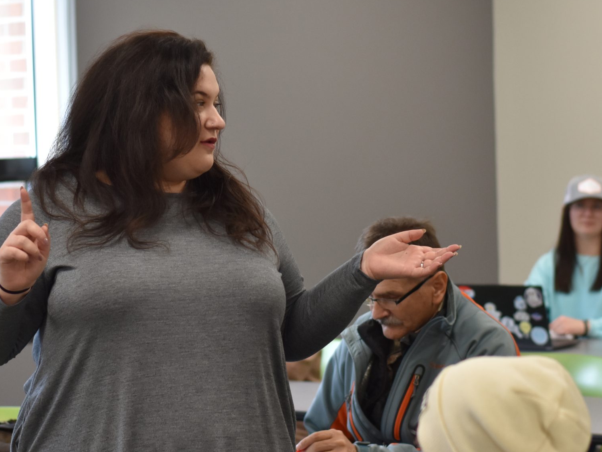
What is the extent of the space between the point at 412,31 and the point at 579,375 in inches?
114

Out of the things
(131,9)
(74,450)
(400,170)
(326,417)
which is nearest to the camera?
(74,450)

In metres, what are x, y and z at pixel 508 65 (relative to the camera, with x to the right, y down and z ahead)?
(1.30, -1.00, 6.80)

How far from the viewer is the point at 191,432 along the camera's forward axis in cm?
177

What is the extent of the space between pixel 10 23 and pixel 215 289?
3.72 meters

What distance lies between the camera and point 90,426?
1.77 meters

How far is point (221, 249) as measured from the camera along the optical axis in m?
1.87

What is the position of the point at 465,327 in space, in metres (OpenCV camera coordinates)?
(0.41, 0.25, 2.74)

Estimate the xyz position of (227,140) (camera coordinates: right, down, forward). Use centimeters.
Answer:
(-38, -44, 568)

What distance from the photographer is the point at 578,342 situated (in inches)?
197

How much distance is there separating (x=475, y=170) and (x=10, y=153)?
9.42 ft

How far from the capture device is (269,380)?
186cm

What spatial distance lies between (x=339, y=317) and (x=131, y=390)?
413 mm

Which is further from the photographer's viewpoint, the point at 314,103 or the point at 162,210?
the point at 314,103

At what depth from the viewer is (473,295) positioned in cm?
475

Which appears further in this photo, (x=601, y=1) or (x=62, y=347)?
(x=601, y=1)

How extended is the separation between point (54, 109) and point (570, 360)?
105 inches

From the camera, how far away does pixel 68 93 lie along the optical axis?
16.9 feet

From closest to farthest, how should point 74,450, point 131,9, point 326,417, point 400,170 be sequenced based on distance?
point 74,450
point 326,417
point 131,9
point 400,170

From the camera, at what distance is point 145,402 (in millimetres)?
1759

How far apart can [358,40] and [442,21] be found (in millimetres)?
649

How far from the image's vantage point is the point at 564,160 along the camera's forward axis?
21.7 ft

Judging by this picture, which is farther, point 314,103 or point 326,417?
point 314,103
